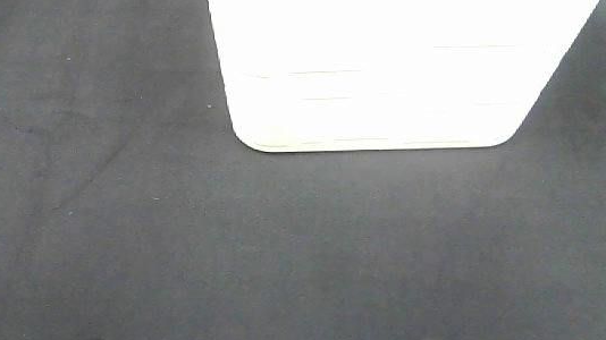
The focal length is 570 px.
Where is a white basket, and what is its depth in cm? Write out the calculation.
Position in the image: (398, 70)
Opposite edges: (220, 66), (557, 66)
Apparent size = 557 − 220 = 337 px
True size ≈ 21.2 cm
Distance from the camera = focal length × true size ÷ apparent size = 570 × 21.2 ÷ 337 = 35.9 cm
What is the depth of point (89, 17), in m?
0.517
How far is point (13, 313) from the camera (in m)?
0.359
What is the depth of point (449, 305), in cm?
35.6
